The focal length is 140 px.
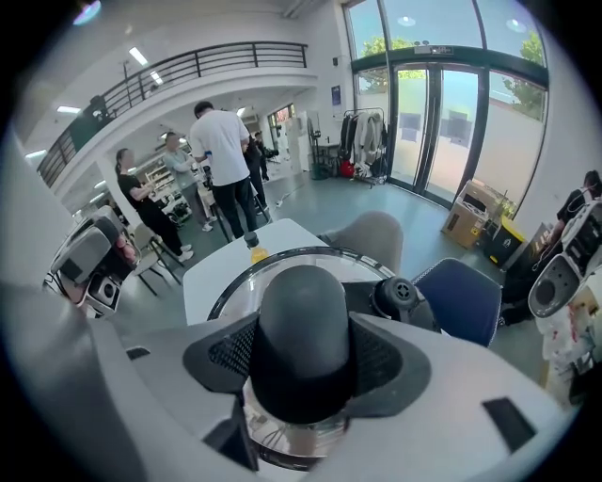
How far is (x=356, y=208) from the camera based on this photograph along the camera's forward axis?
2610 millimetres

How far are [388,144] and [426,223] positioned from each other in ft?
7.122

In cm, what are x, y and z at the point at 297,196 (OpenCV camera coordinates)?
(-20.4, -115.9, 327.2)

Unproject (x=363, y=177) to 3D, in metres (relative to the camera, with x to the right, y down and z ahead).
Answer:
(1.535, -1.818, 3.470)

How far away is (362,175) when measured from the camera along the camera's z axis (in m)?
3.453

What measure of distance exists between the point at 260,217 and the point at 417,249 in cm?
260.3

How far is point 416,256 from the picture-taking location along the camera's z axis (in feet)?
5.345

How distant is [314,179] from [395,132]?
2504 mm

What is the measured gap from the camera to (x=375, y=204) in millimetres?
2658

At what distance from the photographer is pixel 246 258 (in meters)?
0.650

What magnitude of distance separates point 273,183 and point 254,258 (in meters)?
4.384

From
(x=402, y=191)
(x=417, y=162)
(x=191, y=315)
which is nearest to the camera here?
(x=191, y=315)

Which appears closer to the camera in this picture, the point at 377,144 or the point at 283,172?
the point at 377,144

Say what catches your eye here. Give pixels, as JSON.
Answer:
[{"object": "smaller black steam-vent cap", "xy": [398, 296]}, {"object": "black lid knob", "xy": [304, 316]}]

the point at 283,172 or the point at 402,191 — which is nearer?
the point at 402,191

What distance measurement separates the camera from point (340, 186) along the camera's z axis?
3436 mm

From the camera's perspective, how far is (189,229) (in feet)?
8.416

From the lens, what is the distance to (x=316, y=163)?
416.7 cm
